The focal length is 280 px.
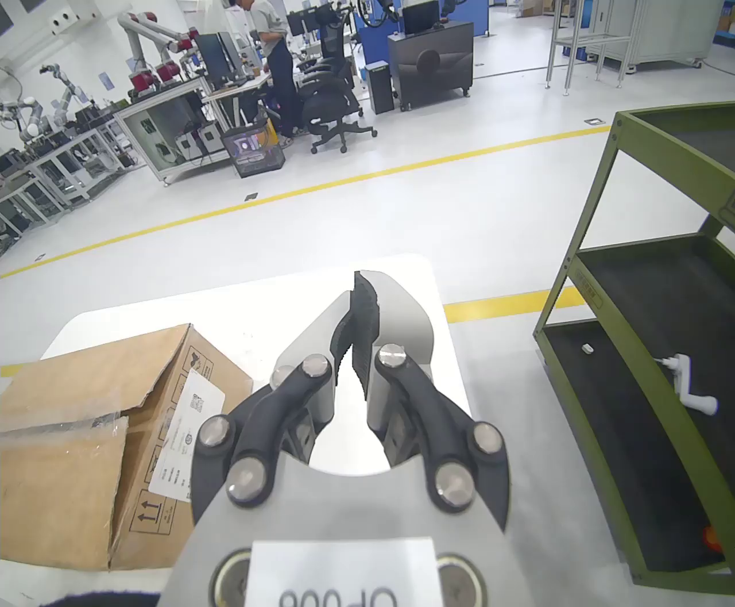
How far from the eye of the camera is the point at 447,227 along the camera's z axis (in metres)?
1.464

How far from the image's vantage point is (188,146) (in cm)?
293.4

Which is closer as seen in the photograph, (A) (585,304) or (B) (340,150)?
(A) (585,304)

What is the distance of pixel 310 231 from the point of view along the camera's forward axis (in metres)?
1.733

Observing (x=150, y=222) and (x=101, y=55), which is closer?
(x=150, y=222)

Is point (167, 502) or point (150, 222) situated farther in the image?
point (150, 222)

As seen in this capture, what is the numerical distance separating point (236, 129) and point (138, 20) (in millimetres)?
1698

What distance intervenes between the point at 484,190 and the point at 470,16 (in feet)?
13.787

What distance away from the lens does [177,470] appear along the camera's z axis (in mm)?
288

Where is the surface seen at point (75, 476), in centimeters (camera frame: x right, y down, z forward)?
(-23.5, 15.3, 20.7)

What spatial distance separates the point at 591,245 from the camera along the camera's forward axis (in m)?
1.163

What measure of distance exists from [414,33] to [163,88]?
2.475 meters

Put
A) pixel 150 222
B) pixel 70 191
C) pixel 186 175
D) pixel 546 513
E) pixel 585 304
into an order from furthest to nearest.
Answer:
1. pixel 70 191
2. pixel 186 175
3. pixel 150 222
4. pixel 585 304
5. pixel 546 513

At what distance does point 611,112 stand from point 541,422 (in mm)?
2436

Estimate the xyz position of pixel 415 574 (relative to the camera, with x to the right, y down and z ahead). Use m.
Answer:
(0.010, 0.049, 0.044)

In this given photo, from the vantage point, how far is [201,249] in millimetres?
1901

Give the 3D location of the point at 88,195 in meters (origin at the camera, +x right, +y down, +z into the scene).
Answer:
(-3.558, -1.280, 3.418)

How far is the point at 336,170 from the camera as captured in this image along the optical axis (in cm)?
219.9

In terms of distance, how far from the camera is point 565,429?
767 mm

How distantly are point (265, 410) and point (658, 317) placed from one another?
71.3cm

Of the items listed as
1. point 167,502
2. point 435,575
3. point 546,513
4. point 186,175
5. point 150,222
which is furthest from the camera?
point 186,175

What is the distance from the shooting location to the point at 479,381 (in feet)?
3.012

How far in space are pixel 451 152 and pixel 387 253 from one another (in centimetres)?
110.5
